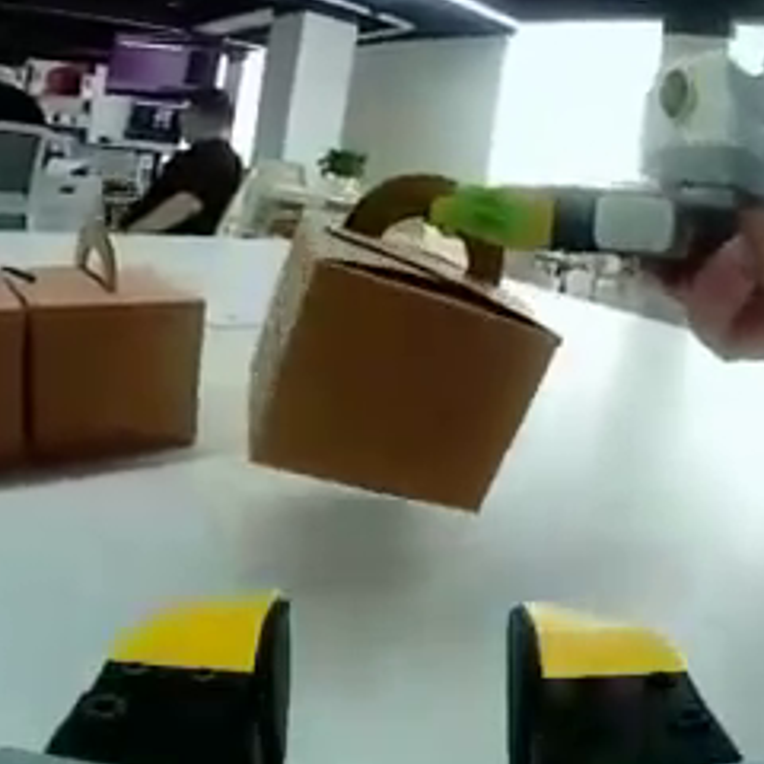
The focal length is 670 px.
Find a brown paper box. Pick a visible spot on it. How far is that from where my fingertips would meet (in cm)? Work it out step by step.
Where the fingertips would meet: at (368, 558), depth ≈ 12.4 cm
Brown paper box: at (399, 370), depth ≈ 23.6 cm
Forward = object depth - fingertip depth = 23.6 - 12.4 = 11.2 cm
Right of the fingertips ≈ 0.9 cm
Down from the fingertips ≈ -2.5 cm
Distance = sqrt(forward^2 + right^2 + down^2) = sqrt(11.2^2 + 0.9^2 + (-2.5)^2) = 11.5 cm
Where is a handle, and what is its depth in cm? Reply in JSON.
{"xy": [405, 198], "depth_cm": 26.9}
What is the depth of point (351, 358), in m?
0.232
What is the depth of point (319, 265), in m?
0.223
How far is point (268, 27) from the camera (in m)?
5.954
